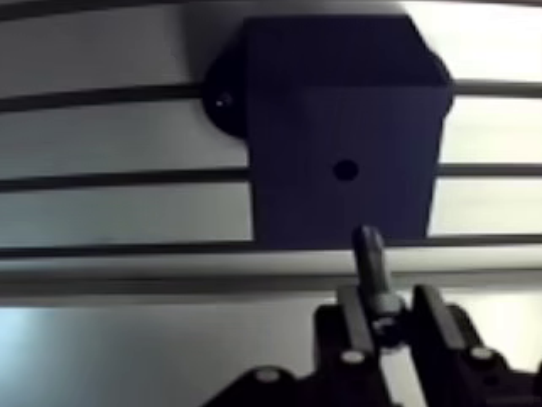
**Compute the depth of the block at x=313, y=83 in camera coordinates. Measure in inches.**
approximately 9.1 inches

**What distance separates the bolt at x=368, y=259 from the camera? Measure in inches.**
approximately 7.7 inches

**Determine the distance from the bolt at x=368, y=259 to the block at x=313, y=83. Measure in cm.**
approximately 7.1 centimetres

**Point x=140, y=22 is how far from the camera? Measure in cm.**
approximately 28.3 centimetres

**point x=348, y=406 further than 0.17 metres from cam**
no

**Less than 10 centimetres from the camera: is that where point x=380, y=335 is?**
no

